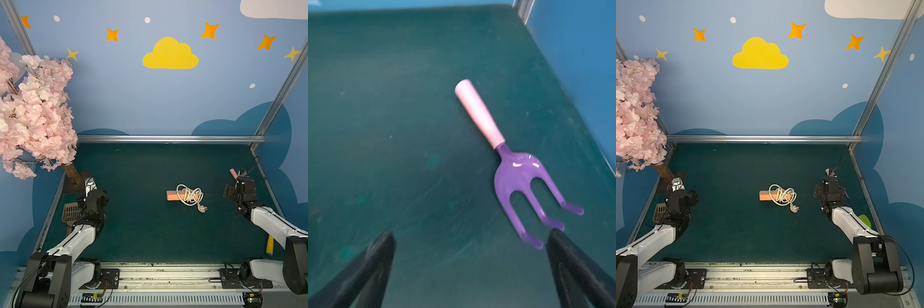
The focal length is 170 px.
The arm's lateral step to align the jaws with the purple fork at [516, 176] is 0.06 m to the right.
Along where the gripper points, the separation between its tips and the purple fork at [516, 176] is 0.12 m.
